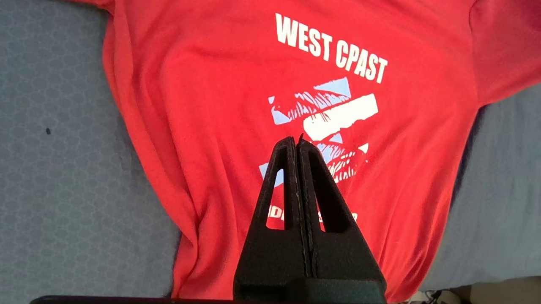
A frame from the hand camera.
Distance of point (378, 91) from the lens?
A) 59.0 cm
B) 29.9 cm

B

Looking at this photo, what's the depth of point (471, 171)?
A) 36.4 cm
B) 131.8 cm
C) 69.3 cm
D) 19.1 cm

A

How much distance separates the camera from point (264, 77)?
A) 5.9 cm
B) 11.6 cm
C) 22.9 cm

C

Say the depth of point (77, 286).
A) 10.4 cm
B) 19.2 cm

B

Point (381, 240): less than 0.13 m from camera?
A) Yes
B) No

B

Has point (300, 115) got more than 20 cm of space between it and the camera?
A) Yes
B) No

A

